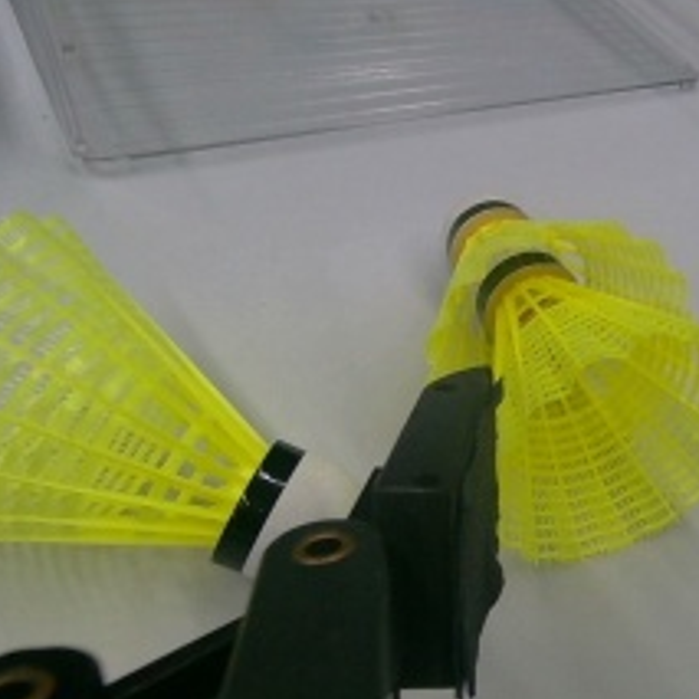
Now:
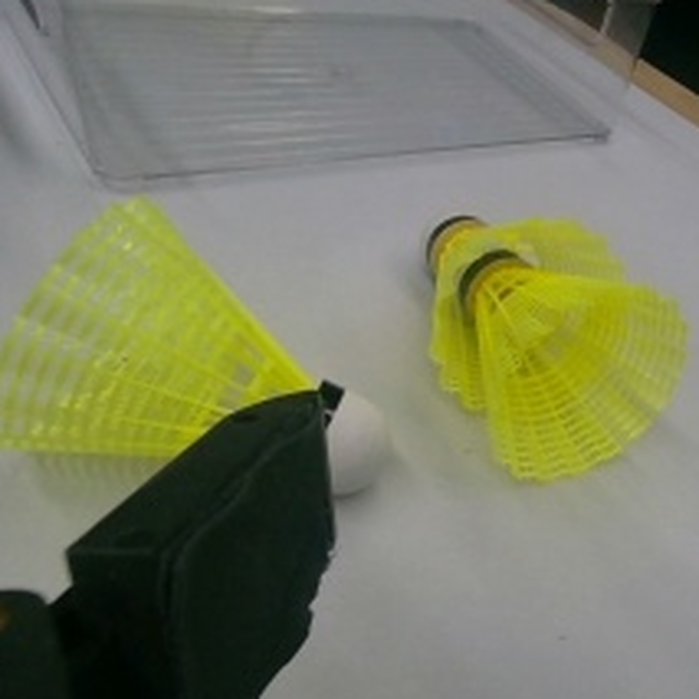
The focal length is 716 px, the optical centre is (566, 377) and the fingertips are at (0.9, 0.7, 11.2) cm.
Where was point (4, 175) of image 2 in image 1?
out of view
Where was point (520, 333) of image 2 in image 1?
[561, 351]
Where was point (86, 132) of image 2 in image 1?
[60, 106]
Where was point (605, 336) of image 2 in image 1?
[661, 368]
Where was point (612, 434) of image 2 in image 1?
[664, 497]
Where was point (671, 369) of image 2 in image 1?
out of view
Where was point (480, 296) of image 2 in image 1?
[501, 313]
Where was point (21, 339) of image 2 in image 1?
out of view
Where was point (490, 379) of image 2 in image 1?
[507, 418]
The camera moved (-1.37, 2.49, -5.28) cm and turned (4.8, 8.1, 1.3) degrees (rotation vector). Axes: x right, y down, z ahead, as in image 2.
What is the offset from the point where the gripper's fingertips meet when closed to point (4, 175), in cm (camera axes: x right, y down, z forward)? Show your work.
Match in image 1: out of view, so can't triangulate
Depth by eye ~ 24.2 cm
Right of the camera ~ -19.2 cm
Down from the camera ~ -6.9 cm
From the fingertips = (right, down, depth) - fingertips = (-19.2, -6.9, 24.2) - (0.9, 0.7, 11.2) = (-20.1, -7.6, 13.0) cm
Between the fingers? no
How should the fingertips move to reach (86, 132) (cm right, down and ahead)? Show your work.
Match in image 1: (60, 106)
Lens distortion: small
Corrected for the turn = (60, 106) rotated by (-4.8, -8.1, -1.3) degrees = (-97, 158)
Shift in x = -97 - 86 = -183 px
Pixels from centre = -97 - 566 = -663 px
Depth = (focal length * move right - pixels from centre * move ahead) / shift = (716 * (-1.37) - (-663) * (-5.28)) / (-183) = (-980.92 - 3500.64) / (-183) = -4481.56 / (-183) = 24.5 cm
Right of the camera ~ -16.6 cm
Down from the camera ~ -8.5 cm
From the fingertips = (right, down, depth) - fingertips = (-16.6, -8.5, 24.5) - (0.9, 0.7, 11.2) = (-17.5, -9.2, 13.3) cm
Between the fingers? no
